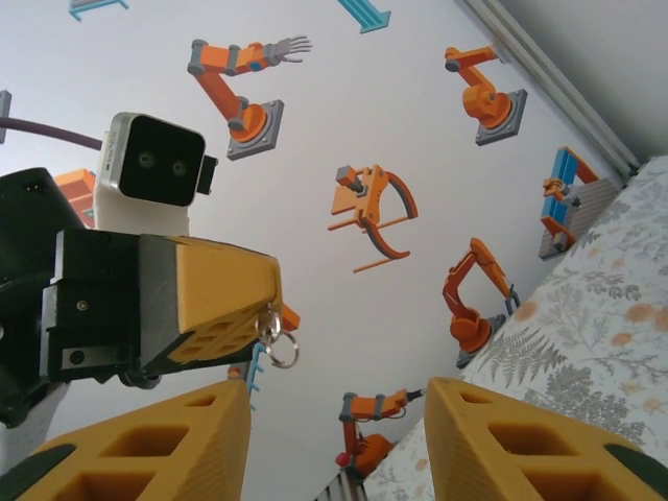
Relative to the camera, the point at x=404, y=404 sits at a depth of 28.8in.
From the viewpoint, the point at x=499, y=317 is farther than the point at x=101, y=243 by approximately 21.9in.
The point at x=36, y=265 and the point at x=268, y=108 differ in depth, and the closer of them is the point at x=36, y=265.
